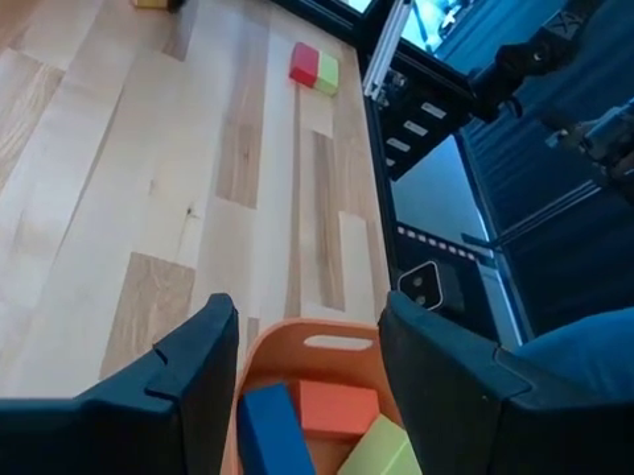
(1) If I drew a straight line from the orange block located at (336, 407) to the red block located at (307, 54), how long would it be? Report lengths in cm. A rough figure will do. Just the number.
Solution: 42
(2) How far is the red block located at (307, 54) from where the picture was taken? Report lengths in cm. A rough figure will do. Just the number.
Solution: 52
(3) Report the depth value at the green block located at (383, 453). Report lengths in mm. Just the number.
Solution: 247
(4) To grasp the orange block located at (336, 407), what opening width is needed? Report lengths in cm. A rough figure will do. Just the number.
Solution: 3
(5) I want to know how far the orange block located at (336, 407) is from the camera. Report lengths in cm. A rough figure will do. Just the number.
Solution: 27
